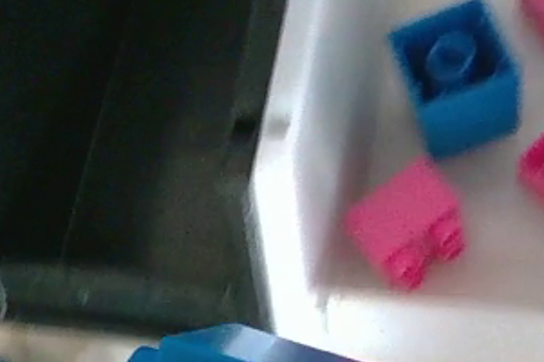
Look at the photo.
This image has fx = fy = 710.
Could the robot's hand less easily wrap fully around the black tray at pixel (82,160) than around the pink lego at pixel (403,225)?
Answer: yes
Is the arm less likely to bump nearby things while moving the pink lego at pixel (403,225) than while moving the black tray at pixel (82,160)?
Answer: yes
